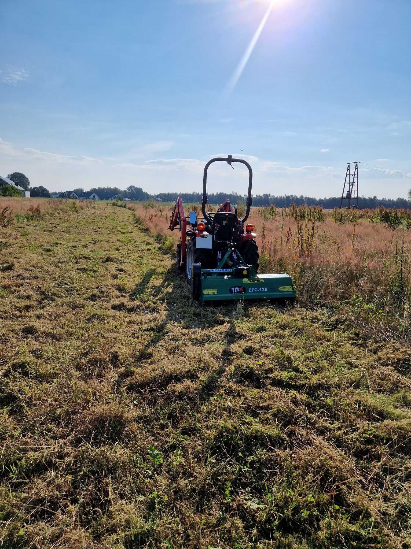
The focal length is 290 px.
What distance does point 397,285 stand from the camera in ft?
13.7

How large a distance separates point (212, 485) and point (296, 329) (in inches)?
91.0

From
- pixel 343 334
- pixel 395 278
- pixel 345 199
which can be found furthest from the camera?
pixel 345 199

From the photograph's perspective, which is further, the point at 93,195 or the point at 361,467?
the point at 93,195

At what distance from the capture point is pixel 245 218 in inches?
210

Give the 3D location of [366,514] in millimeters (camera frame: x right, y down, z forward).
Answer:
(884, 1316, 1603)

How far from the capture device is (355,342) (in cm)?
339

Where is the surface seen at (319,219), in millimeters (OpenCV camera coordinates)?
(4448, -2137, 11430)

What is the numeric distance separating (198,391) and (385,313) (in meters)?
2.83

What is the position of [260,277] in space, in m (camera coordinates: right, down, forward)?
(0.87, 0.05, 4.61)

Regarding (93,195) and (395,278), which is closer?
(395,278)

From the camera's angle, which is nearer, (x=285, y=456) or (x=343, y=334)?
(x=285, y=456)

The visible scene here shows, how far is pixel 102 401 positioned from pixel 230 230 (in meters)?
3.59

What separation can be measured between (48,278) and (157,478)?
4667 millimetres

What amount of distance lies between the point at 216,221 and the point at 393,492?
4.20m

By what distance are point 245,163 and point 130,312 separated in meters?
3.25

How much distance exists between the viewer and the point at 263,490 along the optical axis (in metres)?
1.74

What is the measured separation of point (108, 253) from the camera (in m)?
7.88

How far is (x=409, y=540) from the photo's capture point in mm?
1454

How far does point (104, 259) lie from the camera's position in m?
7.22

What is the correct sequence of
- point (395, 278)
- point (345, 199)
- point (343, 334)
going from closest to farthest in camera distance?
point (343, 334), point (395, 278), point (345, 199)

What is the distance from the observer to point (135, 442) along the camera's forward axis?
2043 millimetres

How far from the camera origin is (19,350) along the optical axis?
10.1 ft
